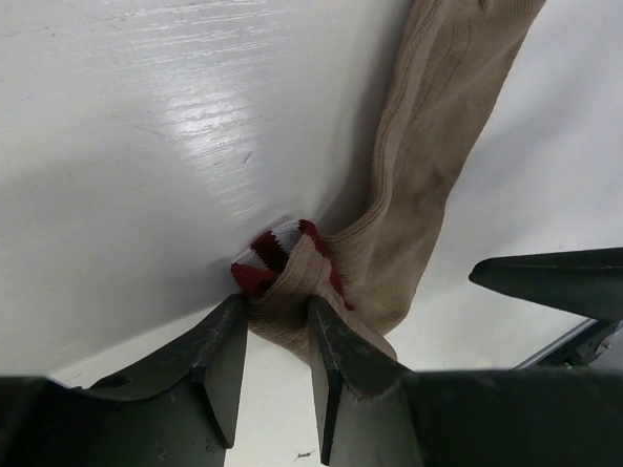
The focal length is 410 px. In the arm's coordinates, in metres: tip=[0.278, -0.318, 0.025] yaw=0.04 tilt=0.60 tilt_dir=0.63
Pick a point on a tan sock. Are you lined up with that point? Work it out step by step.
Tan sock: pixel (461, 44)
Where the gripper would land if lowered vertically: (276, 302)
Gap right in the image ≈ 0.079 m
Gap up in the image ≈ 0.080 m
Image right, in the arm's axes = (cos(yaw), sin(yaw)) = (cos(0.04), sin(0.04)) = (0.999, 0.040)
Image up, in the arm's axes = (-sin(yaw), cos(yaw)) = (-0.040, 0.999)
Move = gap right × image right + gap up × image up = 0.079 × (0.999, 0.040) + 0.080 × (-0.040, 0.999) = (0.076, 0.083) m
Target = tip + move = (0.278, -0.318) + (0.076, 0.083) = (0.354, -0.235) m
Distance to move = √(0.076² + 0.083²) = 0.113 m
Lined up (within 0.02 m)? 0.113 ≥ 0.02, so no
